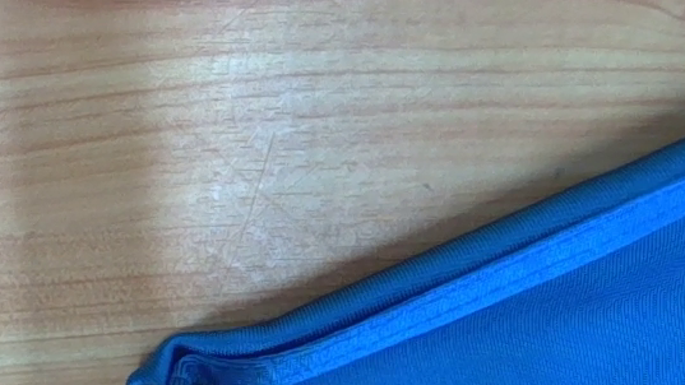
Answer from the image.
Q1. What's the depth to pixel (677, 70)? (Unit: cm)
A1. Close to 15.6 cm.

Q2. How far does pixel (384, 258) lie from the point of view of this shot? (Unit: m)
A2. Looks like 0.151 m.

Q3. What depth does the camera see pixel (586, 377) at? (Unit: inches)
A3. Looks like 6.8 in.

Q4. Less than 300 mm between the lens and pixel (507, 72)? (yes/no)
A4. Yes

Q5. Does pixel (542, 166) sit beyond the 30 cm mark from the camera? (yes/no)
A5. No

